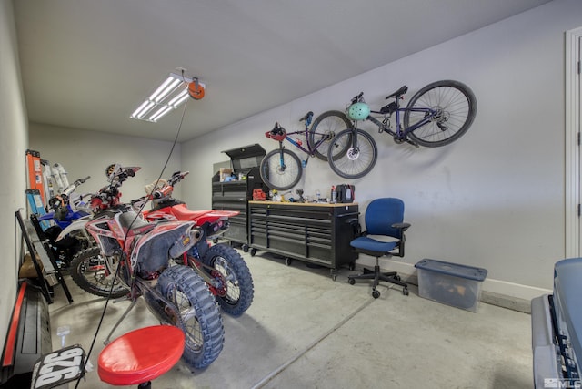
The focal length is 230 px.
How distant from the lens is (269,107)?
14.6 feet

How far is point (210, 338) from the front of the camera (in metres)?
1.29

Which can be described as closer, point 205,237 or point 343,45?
point 205,237

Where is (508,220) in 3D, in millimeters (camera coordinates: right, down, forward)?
(2127, 258, 2203)

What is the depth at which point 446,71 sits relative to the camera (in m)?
2.54

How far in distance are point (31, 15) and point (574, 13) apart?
474 centimetres

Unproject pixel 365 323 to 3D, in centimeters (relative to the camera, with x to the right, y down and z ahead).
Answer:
(63, 109, 190)

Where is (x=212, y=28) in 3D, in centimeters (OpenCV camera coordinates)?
(-78, -165, 225)

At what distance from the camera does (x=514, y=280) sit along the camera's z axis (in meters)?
2.17

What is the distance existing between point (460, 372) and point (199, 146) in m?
6.87

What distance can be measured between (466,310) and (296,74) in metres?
3.35

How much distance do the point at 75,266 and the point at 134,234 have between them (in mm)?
1449

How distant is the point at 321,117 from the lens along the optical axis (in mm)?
3496

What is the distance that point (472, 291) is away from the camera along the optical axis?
2.08 metres

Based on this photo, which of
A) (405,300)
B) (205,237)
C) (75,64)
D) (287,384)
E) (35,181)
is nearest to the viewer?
(287,384)

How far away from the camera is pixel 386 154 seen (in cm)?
298

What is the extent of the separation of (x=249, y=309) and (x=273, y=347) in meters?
0.61

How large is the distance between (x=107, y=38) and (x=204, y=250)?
7.99 feet

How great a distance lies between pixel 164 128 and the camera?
5.77 meters

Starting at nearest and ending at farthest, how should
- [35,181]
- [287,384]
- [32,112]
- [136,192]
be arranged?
[287,384], [35,181], [32,112], [136,192]

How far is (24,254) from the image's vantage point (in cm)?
282

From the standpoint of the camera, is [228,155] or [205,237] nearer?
[205,237]

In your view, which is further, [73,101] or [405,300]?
[73,101]
